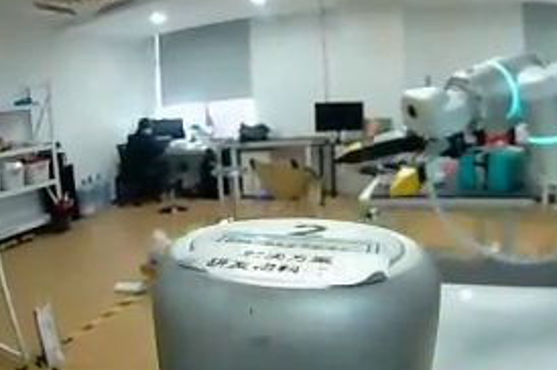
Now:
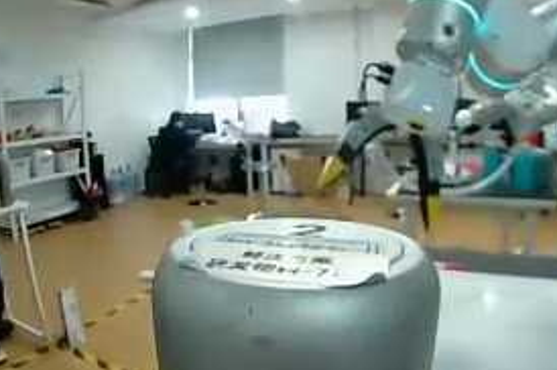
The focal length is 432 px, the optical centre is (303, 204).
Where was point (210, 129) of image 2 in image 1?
[179, 135]
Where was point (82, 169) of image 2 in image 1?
[52, 181]
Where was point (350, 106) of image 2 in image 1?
[318, 108]
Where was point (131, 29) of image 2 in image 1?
[97, 37]
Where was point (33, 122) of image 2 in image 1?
[2, 135]
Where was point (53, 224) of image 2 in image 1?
[25, 238]
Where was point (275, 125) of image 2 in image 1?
[244, 128]
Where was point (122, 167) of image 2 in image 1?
[92, 177]
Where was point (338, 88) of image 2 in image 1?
[306, 89]
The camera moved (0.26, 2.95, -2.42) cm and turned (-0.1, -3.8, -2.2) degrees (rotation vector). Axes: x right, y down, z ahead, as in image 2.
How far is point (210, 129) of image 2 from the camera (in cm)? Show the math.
Same point in image 1: (179, 135)
Lens distortion: small
Corrected for the turn = (179, 135) rotated by (0.1, 3.8, 2.2) degrees = (212, 131)
Disparity in x = 212 − 210 = 2 px, too small to triangulate
Estimated depth ≈ 573.4 cm
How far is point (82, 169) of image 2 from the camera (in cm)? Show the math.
Same point in image 1: (52, 181)
Lens distortion: too large to triangulate
Estimated depth ≈ 458.3 cm
